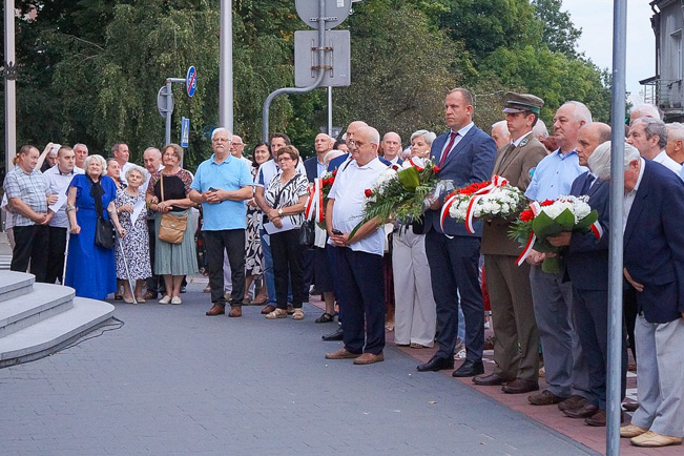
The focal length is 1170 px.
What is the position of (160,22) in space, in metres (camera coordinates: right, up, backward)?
(-4.05, 4.58, -26.18)

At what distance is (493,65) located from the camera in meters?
68.3

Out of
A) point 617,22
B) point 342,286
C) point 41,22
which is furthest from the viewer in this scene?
point 41,22

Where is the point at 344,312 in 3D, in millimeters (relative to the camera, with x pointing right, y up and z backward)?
(19, -777, -10803)

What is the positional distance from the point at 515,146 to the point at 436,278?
137cm

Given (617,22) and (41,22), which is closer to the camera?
(617,22)

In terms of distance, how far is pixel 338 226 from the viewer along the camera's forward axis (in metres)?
10.6

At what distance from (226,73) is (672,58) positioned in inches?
1054

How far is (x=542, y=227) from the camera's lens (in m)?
7.60

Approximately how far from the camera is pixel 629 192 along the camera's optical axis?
7.35 m

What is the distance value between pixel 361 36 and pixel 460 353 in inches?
1507

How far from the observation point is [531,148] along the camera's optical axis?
9460 mm

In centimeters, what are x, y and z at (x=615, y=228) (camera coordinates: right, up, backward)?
(147, 0, -632)

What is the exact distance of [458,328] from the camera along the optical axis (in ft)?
35.3

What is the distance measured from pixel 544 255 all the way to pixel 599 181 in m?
0.74

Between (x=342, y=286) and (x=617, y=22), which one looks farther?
(x=342, y=286)

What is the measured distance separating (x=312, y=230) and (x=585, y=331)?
588cm

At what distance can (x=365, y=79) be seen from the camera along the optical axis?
48.3m

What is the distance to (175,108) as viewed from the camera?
27.0m

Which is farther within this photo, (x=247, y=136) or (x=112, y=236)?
(x=247, y=136)

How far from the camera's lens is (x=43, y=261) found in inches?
599

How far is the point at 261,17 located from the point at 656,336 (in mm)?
26742

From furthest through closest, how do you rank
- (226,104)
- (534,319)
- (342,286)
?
(226,104) > (342,286) > (534,319)
